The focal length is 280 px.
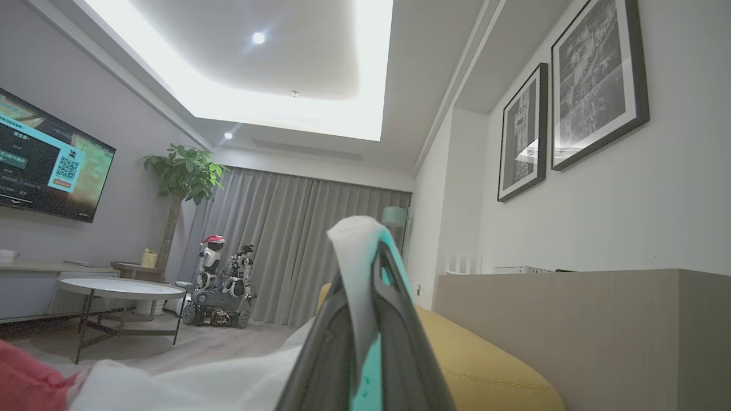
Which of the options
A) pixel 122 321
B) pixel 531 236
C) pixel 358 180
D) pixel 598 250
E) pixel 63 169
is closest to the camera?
pixel 598 250

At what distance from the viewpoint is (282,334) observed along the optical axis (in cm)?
320.3

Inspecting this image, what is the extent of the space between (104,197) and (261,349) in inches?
82.06

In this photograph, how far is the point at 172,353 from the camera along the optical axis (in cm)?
208.8

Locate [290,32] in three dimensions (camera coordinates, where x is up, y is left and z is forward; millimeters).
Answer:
(1483, 568, 2093)

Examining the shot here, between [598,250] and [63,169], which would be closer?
[598,250]

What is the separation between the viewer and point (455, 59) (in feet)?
6.488

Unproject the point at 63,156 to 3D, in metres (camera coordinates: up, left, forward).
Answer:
(0.576, 2.396, 2.109)

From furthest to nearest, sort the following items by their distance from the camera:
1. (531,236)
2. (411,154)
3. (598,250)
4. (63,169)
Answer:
(411,154) → (63,169) → (531,236) → (598,250)

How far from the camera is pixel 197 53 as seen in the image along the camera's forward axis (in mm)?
2466

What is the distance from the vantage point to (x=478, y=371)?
55.8 centimetres

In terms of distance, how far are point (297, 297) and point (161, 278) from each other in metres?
1.570

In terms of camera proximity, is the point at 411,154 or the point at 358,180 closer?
the point at 411,154

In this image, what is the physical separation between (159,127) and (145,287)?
2.062 metres

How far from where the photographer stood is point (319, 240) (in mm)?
3953

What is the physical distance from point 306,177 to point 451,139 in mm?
2480

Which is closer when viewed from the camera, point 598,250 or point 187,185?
point 598,250

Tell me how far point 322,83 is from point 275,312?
2.862 m

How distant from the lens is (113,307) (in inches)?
109.68

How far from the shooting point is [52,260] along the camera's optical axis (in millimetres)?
2186

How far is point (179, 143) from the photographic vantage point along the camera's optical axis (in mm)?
3516

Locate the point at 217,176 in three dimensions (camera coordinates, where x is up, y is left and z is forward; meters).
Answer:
(0.653, 1.864, 3.504)

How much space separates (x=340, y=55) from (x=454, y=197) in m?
1.453
